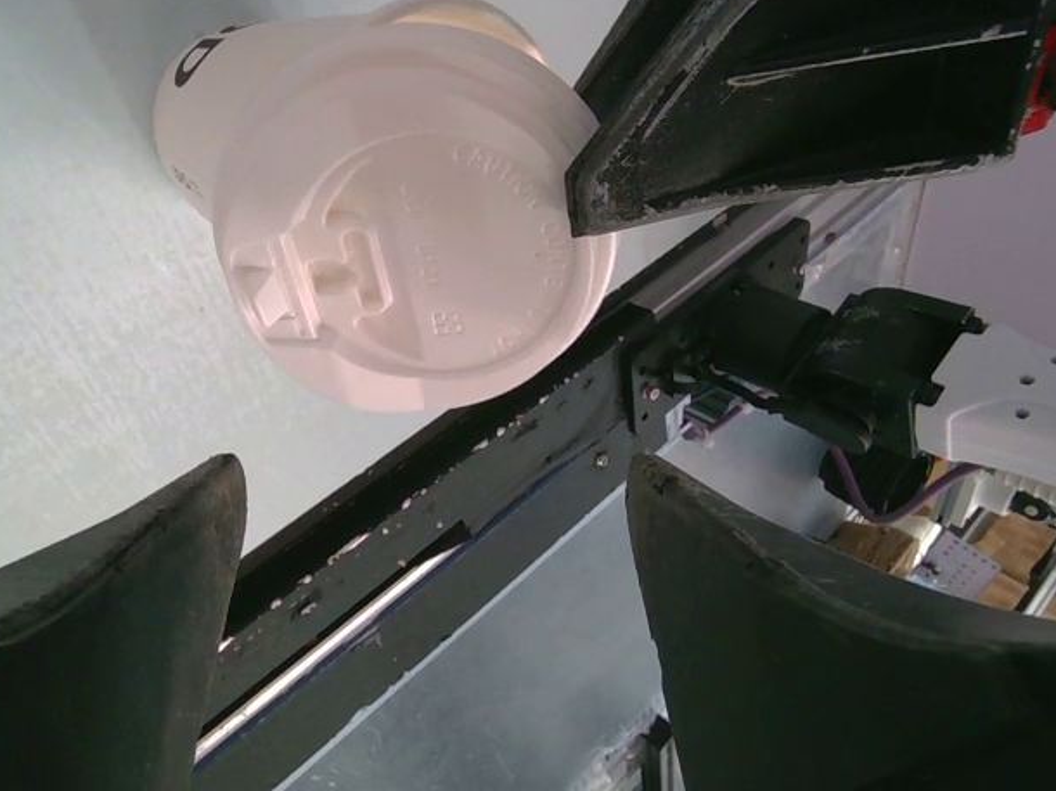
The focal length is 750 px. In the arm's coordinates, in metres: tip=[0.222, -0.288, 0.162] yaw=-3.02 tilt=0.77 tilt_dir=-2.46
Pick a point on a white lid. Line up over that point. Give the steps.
White lid: at (419, 284)
Going straight down, the gripper lands at: (332, 395)
Offset right in the image ≈ 0.018 m
Offset up in the image ≈ 0.026 m
Image right, in the arm's axes = (cos(yaw), sin(yaw)) = (cos(-3.02), sin(-3.02)) = (-0.993, -0.121)
Image up, in the arm's axes = (-sin(yaw), cos(yaw)) = (0.121, -0.993)
Move = offset right * image right + offset up * image up = 0.018 * (-0.993, -0.121) + 0.026 * (0.121, -0.993) = (-0.015, -0.028) m
Goal = tip + move = (0.222, -0.288) + (-0.015, -0.028) = (0.207, -0.316) m
Distance to move = sqrt((-0.015)^2 + (-0.028)^2) = 0.032 m
Lined up before moving (within 0.02 m)? 0.032 >= 0.02, so no
